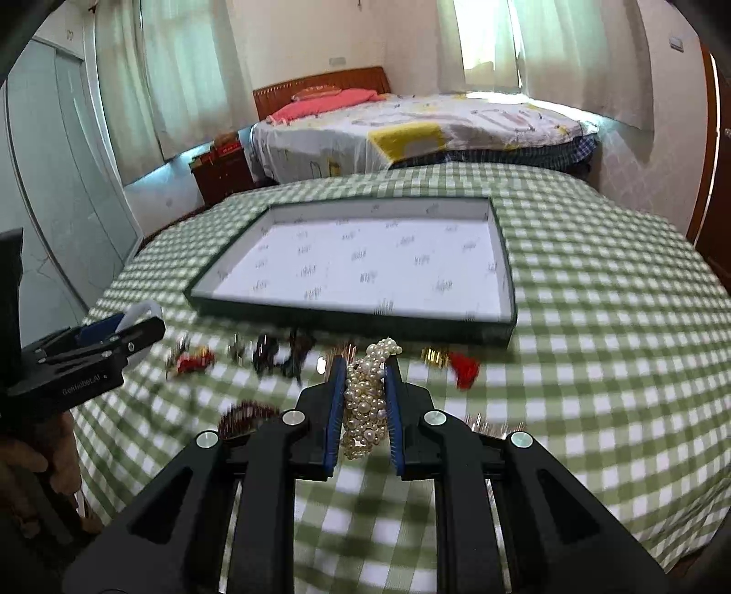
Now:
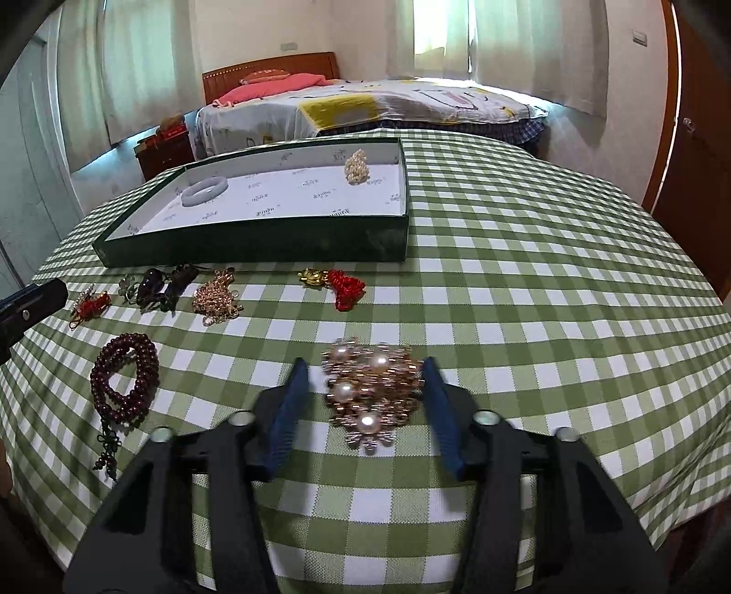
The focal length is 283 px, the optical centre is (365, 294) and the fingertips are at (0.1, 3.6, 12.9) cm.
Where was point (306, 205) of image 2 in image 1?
[409, 273]
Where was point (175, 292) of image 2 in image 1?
[297, 363]
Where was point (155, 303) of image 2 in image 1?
[273, 368]
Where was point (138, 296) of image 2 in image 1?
[254, 361]
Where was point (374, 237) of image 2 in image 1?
[488, 334]
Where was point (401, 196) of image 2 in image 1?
[497, 266]
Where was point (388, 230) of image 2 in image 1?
[499, 329]
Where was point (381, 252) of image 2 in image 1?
[491, 342]
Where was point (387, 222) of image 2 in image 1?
[500, 325]
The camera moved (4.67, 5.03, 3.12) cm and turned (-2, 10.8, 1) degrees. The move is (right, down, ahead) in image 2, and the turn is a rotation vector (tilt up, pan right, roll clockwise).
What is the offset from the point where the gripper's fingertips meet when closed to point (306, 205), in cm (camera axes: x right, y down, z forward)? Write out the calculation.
In image 1: (409, 273)
Lens distortion: too large to triangulate
Depth by eye ≈ 25.6 cm
Right of the camera ≈ -5.6 cm
Down from the camera ≈ -8.5 cm
Offset = (right, down, depth) − fingertips = (-5.6, -8.5, 25.6) − (0.1, 3.6, 12.9) = (-5.7, -12.1, 12.7) cm
Between the fingers? no
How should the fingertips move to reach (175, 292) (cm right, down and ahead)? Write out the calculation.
In image 1: (297, 363)
Lens distortion: significant, but it mostly cancels in the depth
Corrected for the turn = (297, 363) rotated by (2, -10.8, -1) degrees = (239, 359)
Parallax in y = 359 − 292 = 67 px
Pixels from centre = 359 − 294 = 65 px
Depth = (focal length × move down − pixels from centre × move ahead) ÷ parallax = (283 × 5.03 − 65 × 3.12) ÷ 67 = (1423.49 − 202.8) ÷ 67 = 1220.69 ÷ 67 = 18.2 cm
Right of the camera ≈ -14.7 cm
Down from the camera ≈ -0.2 cm
Offset = (right, down, depth) − fingertips = (-14.7, -0.2, 18.2) − (0.1, 3.6, 12.9) = (-14.8, -3.8, 5.3) cm
Between the fingers? no
